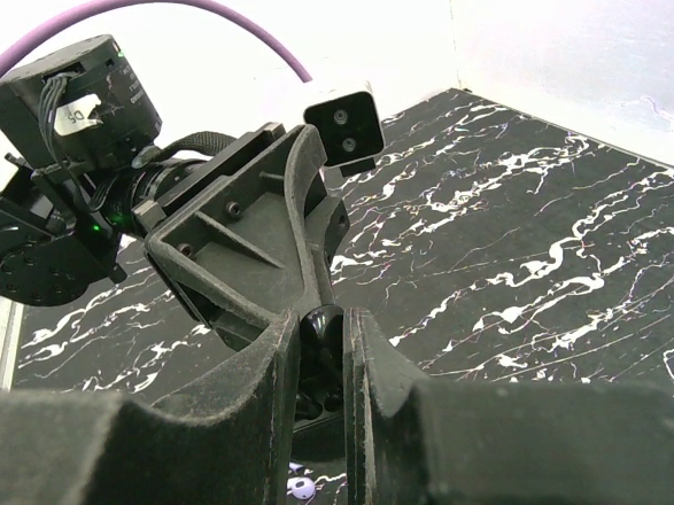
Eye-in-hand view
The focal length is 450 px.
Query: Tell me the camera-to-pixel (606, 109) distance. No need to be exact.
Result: roughly 0.53 meters
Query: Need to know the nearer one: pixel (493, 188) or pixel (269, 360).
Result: pixel (269, 360)
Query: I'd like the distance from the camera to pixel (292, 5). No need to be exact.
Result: roughly 0.61 meters
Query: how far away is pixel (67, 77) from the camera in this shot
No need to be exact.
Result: roughly 0.20 meters
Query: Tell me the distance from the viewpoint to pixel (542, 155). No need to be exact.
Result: roughly 0.54 meters
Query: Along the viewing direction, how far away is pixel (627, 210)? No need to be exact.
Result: roughly 0.43 meters
